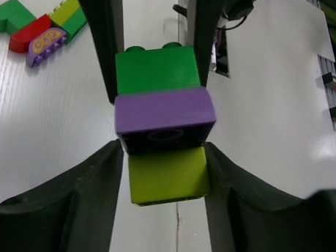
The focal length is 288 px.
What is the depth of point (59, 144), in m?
0.383
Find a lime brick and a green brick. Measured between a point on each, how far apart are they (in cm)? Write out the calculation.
Lime brick: pixel (168, 175), depth ≈ 11.6 cm
Green brick: pixel (158, 70), depth ≈ 11.3 cm
Gap across the image ≈ 4.2 cm
Depth gap = 11.6 − 11.3 = 0.3 cm
Distance = √(gap across the image² + depth gap²) = √(4.2² + 0.3²) = 4.2 cm
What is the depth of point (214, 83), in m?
0.579
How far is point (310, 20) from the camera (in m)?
0.918
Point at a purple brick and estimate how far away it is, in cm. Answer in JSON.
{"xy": [165, 112], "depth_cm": 9.3}
